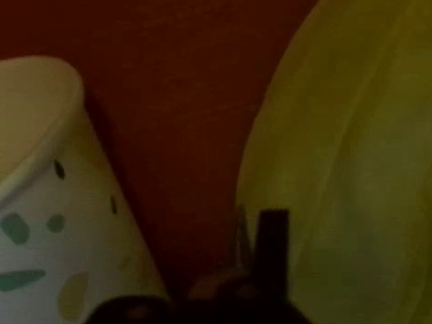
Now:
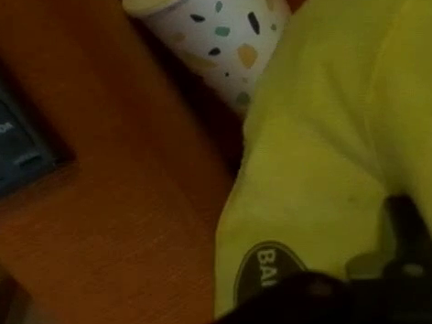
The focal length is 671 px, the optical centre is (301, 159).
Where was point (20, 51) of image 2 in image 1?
out of view
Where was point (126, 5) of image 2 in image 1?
out of view
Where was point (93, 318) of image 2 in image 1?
out of view
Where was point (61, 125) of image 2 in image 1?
out of view
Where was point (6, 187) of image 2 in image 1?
out of view
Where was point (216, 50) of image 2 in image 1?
out of view
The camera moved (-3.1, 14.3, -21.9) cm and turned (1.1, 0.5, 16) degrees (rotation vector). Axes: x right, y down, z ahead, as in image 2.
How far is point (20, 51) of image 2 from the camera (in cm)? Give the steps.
Match in image 1: out of view, so can't triangulate
Depth by eye ≈ 22.8 cm
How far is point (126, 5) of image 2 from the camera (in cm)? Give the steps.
Match in image 1: out of view, so can't triangulate
Depth by eye ≈ 38.5 cm
